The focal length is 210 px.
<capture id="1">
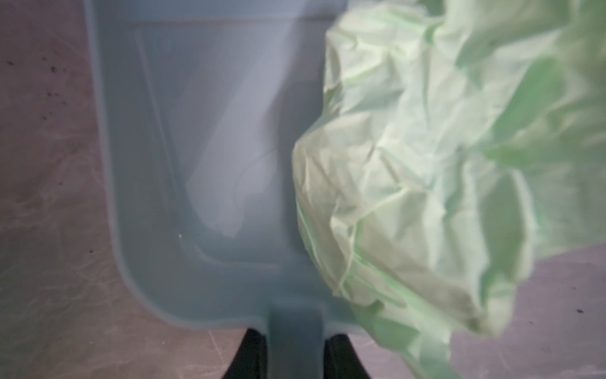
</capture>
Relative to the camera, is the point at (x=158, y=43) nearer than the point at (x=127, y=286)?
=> Yes
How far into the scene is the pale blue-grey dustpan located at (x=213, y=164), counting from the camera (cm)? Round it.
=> 9
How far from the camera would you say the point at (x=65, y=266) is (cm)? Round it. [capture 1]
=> 10
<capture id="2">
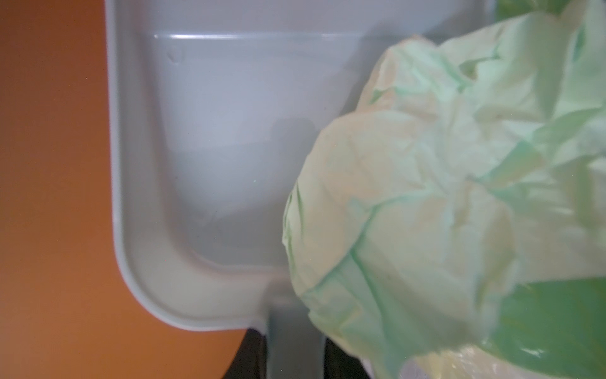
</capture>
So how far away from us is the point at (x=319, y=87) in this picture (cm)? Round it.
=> 10
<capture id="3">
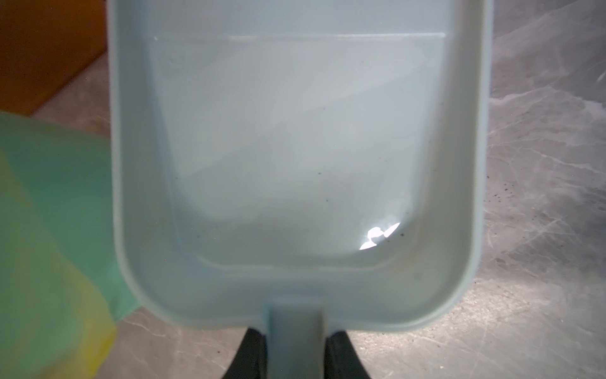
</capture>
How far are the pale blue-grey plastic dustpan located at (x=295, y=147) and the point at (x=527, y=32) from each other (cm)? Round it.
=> 25
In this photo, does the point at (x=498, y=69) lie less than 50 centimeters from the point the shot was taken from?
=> Yes
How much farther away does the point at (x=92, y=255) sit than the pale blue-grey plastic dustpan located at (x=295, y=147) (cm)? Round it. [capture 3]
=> 5
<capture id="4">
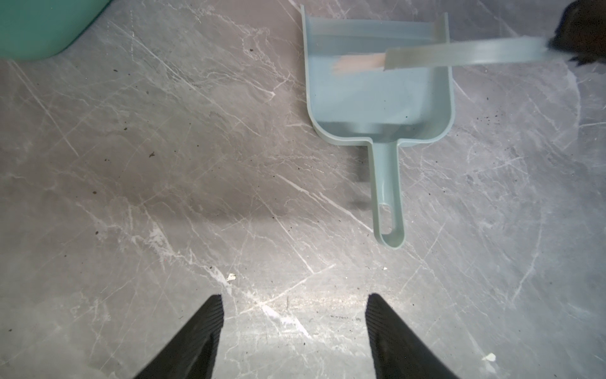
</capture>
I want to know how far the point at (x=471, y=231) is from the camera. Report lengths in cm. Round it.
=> 20
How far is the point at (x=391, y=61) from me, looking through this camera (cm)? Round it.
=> 19
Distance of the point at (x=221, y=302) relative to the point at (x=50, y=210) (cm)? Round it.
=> 19
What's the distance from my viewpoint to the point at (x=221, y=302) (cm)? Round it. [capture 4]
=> 9
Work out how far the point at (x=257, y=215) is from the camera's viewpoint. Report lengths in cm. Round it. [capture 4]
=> 18
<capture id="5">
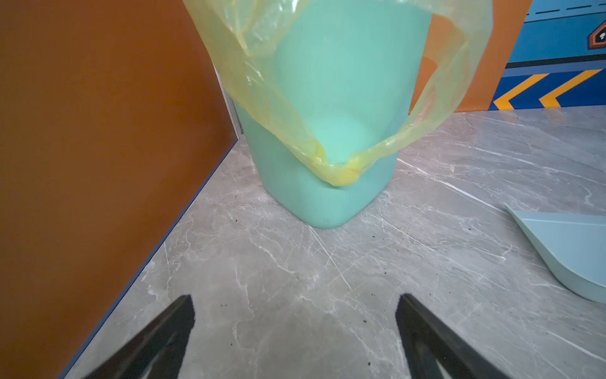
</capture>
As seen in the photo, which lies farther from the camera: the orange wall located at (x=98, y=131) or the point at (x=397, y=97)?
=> orange wall located at (x=98, y=131)
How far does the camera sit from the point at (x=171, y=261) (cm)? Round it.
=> 29
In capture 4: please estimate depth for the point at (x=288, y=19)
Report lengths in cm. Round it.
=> 19
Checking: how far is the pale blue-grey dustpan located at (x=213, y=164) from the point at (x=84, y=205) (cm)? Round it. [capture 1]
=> 6
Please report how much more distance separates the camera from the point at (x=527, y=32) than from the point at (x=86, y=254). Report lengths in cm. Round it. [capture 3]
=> 4
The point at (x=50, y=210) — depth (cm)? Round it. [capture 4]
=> 17
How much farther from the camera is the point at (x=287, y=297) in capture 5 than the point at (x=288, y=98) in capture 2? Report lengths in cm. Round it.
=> 14
